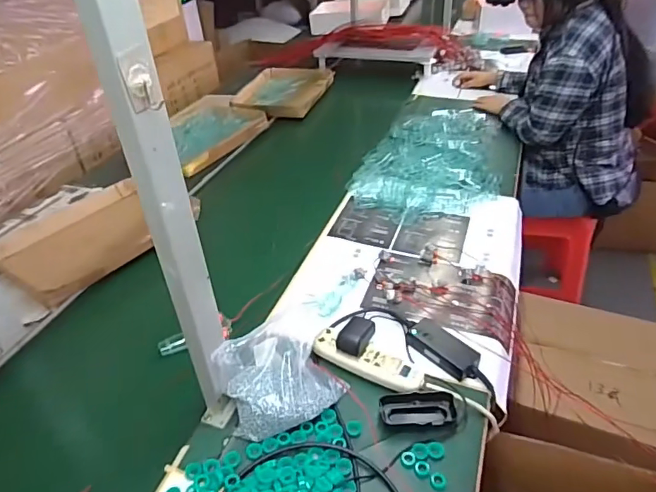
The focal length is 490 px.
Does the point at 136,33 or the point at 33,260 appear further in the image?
the point at 33,260

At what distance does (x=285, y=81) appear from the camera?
6.477 feet

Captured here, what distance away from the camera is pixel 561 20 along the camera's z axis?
53.07 inches

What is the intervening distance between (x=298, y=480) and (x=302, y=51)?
7.052ft

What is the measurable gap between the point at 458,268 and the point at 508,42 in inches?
65.94

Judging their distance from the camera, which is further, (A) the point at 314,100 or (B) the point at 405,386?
(A) the point at 314,100

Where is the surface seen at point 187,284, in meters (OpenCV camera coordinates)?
(-0.172, 0.047, 0.599)

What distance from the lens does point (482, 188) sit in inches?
47.34

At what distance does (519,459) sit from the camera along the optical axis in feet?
3.492

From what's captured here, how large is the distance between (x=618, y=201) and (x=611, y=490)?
879mm

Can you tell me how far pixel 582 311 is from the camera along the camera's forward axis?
1.627 metres

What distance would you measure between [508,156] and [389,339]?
787 mm

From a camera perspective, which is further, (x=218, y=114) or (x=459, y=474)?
(x=218, y=114)

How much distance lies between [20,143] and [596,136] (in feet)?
5.308

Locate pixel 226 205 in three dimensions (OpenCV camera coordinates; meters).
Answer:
(-0.319, -0.128, 1.537)

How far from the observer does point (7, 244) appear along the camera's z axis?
1.097 metres

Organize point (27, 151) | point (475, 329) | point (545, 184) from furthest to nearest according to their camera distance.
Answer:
1. point (545, 184)
2. point (27, 151)
3. point (475, 329)

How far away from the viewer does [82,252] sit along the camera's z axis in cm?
114.8

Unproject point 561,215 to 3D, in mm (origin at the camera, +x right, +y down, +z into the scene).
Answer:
(750, -99, 1569)

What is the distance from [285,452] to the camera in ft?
2.274

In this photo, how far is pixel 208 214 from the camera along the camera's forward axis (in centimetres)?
149.8

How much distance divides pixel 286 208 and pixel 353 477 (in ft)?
3.713

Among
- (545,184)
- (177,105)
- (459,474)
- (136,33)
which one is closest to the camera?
(136,33)
